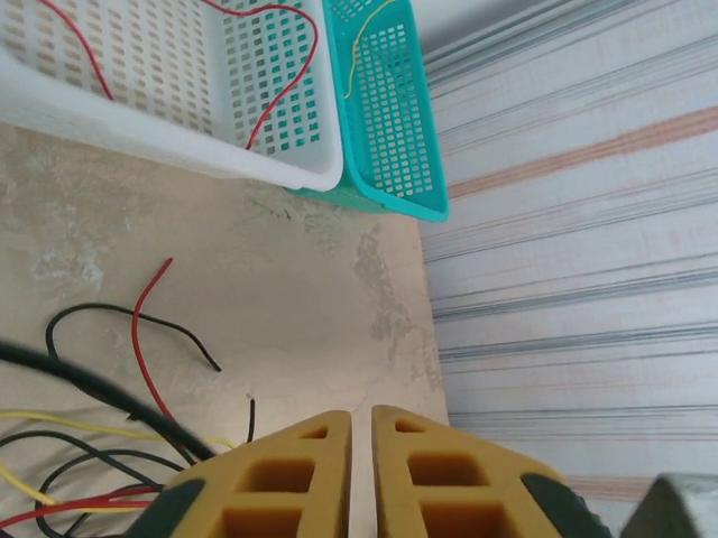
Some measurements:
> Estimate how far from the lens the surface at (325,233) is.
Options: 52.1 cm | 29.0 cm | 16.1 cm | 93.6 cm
52.1 cm
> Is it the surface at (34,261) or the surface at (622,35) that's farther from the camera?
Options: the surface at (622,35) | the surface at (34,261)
the surface at (622,35)
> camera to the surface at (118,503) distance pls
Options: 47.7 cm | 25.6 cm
25.6 cm
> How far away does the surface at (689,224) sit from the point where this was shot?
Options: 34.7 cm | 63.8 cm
63.8 cm
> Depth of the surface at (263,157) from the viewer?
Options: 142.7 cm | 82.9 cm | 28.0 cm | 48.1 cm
28.0 cm
